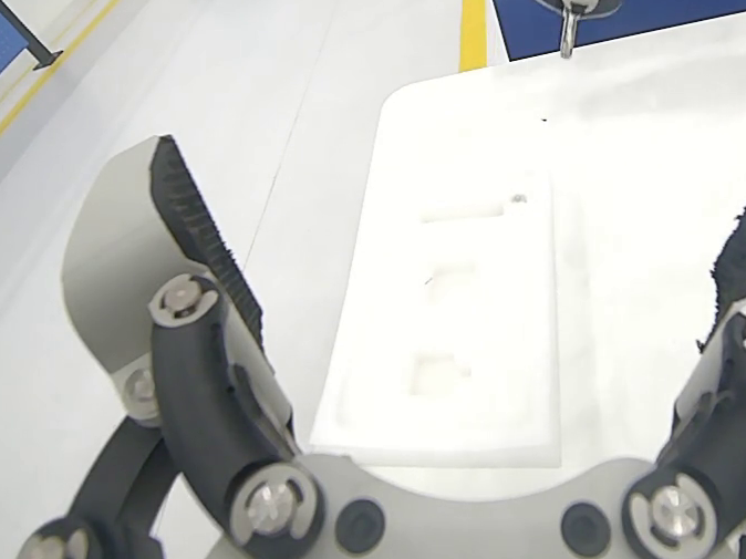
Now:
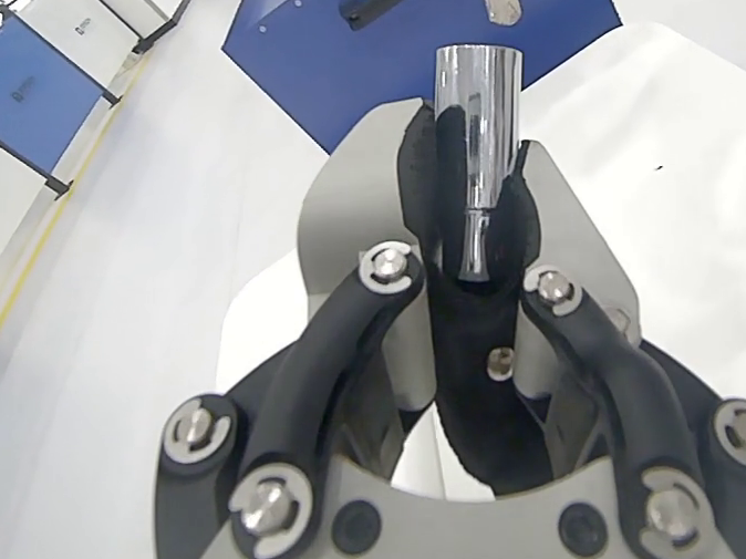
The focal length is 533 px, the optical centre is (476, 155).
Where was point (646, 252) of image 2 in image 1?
[738, 169]
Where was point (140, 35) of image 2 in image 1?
out of view
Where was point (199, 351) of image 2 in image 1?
[265, 134]
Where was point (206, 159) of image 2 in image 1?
out of view
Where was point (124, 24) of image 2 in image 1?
out of view
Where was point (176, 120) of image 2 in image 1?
out of view
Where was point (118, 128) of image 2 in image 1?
out of view
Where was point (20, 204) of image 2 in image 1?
out of view
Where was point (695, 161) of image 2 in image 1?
out of view
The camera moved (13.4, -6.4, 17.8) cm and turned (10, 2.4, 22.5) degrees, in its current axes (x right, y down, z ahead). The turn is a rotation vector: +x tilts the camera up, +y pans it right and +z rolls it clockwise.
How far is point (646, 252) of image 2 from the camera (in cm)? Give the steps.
Match in image 1: (738, 169)
Lens distortion: small
With the camera's turn undone = (738, 169) rotated by (-10, -2.4, -22.5) degrees = (716, 163)
Parallax in y = 163 - 252 = -89 px
Pixels from centre = 163 - 155 = 8 px
Depth = (focal length * move down - pixels from centre * move ahead) / parallax = (533 * (-6.4) - 8 * 17.8) / (-89) = (-3411.2 - 142.4) / (-89) = -3553.6 / (-89) = 39.9 cm
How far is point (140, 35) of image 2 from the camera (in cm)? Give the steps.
Match in image 1: out of view, so can't triangulate
Depth by eye ≈ 571.4 cm
